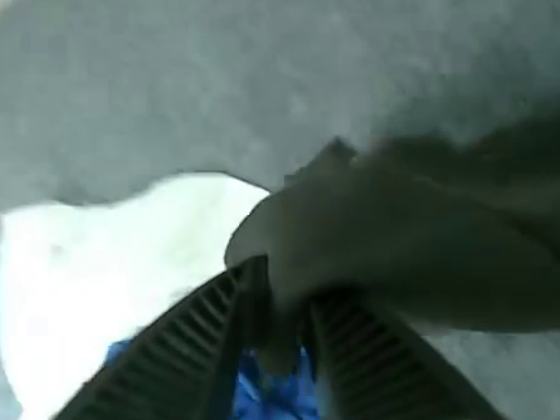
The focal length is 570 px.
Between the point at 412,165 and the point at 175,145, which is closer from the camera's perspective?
the point at 412,165

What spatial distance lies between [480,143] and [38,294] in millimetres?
289

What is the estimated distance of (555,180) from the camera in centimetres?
27.1

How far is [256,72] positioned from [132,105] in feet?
0.322

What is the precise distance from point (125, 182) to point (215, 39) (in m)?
0.116

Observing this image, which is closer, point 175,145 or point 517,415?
point 517,415

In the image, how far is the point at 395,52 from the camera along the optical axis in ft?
1.066

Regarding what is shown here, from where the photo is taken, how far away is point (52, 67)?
0.446 meters

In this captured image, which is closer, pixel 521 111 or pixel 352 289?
pixel 352 289

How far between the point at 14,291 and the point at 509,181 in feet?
1.033

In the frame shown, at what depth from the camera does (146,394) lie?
91 mm

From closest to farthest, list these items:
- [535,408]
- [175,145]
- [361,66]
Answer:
[535,408]
[361,66]
[175,145]

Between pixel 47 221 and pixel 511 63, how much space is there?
307 mm

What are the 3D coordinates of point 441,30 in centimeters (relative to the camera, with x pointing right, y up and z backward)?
(9.2, 10.2, -31.6)

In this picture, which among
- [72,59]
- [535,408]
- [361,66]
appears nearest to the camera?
[535,408]

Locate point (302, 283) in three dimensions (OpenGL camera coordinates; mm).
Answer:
(5, -16, -123)

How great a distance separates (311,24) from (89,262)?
8.19 inches

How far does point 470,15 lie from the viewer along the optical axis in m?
0.310

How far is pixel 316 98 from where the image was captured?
342 mm

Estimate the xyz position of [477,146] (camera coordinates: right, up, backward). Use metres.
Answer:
(0.105, 0.034, -0.296)

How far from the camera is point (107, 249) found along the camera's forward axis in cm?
38.1

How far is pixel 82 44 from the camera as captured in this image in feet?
1.430

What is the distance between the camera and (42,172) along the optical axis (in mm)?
431
